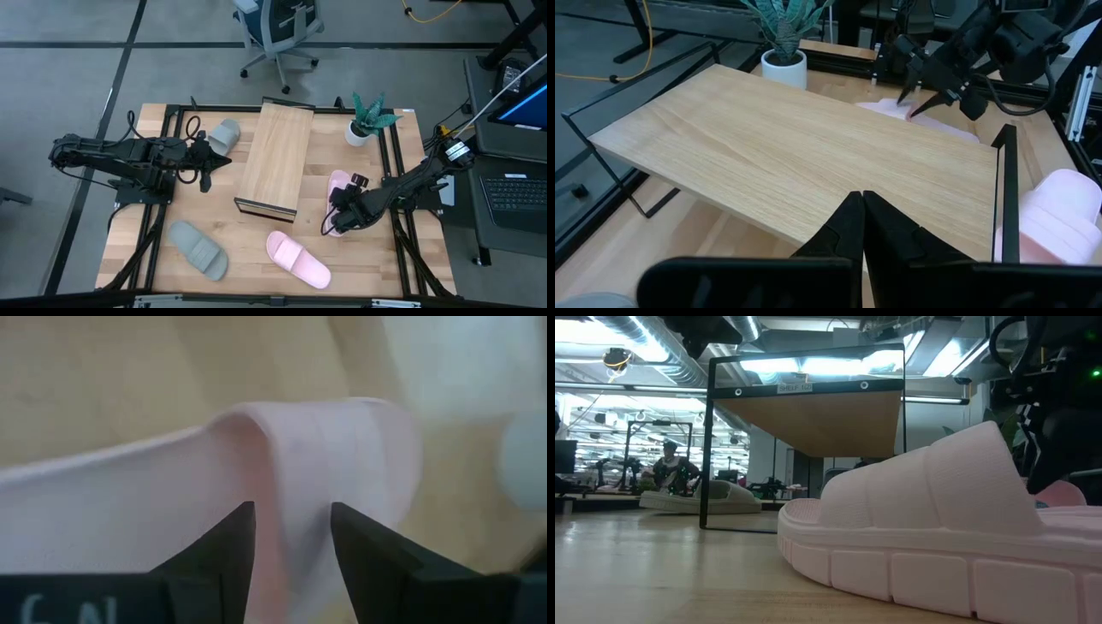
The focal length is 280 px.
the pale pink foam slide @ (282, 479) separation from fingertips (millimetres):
18
